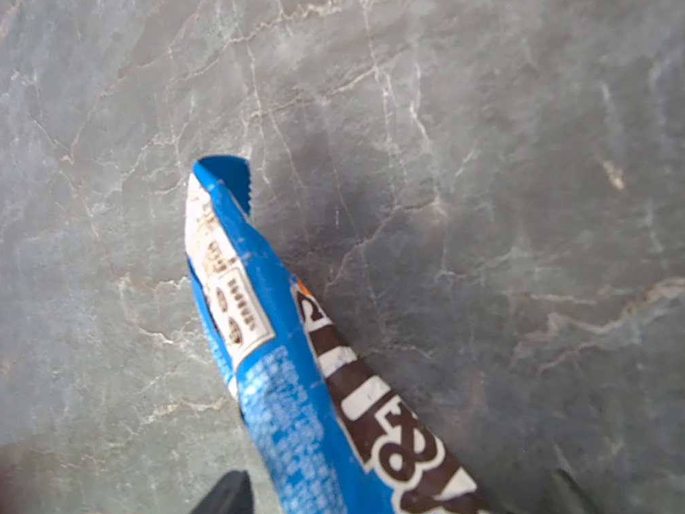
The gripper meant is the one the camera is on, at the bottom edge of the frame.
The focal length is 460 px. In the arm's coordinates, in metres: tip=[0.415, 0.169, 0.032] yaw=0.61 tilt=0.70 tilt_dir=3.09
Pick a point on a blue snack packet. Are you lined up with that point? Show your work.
Blue snack packet: at (321, 406)
Where the gripper would land if lowered straight down: (392, 500)
Offset right in the picture ~ -0.009 m
Offset up in the picture ~ 0.020 m
Picture right, in the arm's axes = (cos(yaw), sin(yaw)) = (cos(0.61), sin(0.61)) = (0.820, 0.573)
Picture up, in the arm's axes = (-sin(yaw), cos(yaw)) = (-0.573, 0.820)
Move = offset right * picture right + offset up * picture up = -0.009 * (0.820, 0.573) + 0.020 * (-0.573, 0.820) = (-0.019, 0.011) m
Target = tip + move = (0.415, 0.169) + (-0.019, 0.011) = (0.396, 0.180) m
Distance to move = sqrt((-0.019)**2 + 0.011**2) = 0.022 m
Lined up (within 0.02 m)? 0.022 >= 0.02, so no
